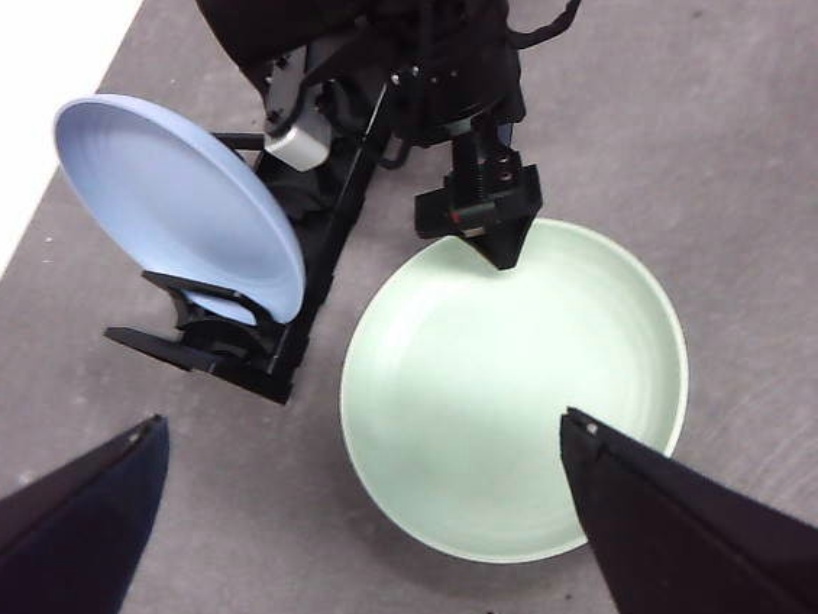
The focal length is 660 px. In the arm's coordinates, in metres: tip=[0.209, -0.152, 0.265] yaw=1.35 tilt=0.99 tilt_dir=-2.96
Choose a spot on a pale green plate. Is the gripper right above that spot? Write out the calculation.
Pale green plate: at (514, 388)
Spot straight below the gripper: (639, 577)
Error right in the picture ~ -0.046 m
Error up in the picture ~ 0.103 m
Picture right, in the arm's axes = (cos(yaw), sin(yaw)) = (cos(1.35), sin(1.35)) = (0.219, 0.976)
Picture up, in the arm's axes = (-sin(yaw), cos(yaw)) = (-0.976, 0.219)
Move = error right * picture right + error up * picture up = -0.046 * (0.219, 0.976) + 0.103 * (-0.976, 0.219) = (-0.111, -0.022) m
New position = tip + move = (0.209, -0.152) + (-0.111, -0.022) = (0.098, -0.174) m
Distance to move = sqrt((-0.111)**2 + (-0.022)**2) = 0.113 m
Lined up (within 0.02 m)? 0.113 >= 0.02, so no
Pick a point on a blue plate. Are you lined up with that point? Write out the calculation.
Blue plate: at (168, 206)
Spot straight below the gripper: (639, 577)
Error right in the picture ~ -0.246 m
Error up in the picture ~ 0.249 m
Picture right, in the arm's axes = (cos(yaw), sin(yaw)) = (cos(1.35), sin(1.35)) = (0.219, 0.976)
Picture up, in the arm's axes = (-sin(yaw), cos(yaw)) = (-0.976, 0.219)
Move = error right * picture right + error up * picture up = -0.246 * (0.219, 0.976) + 0.249 * (-0.976, 0.219) = (-0.297, -0.186) m
New position = tip + move = (0.209, -0.152) + (-0.297, -0.186) = (-0.088, -0.338) m
Distance to move = sqrt((-0.297)**2 + (-0.186)**2) = 0.350 m
Lined up (within 0.02 m)? 0.350 >= 0.02, so no
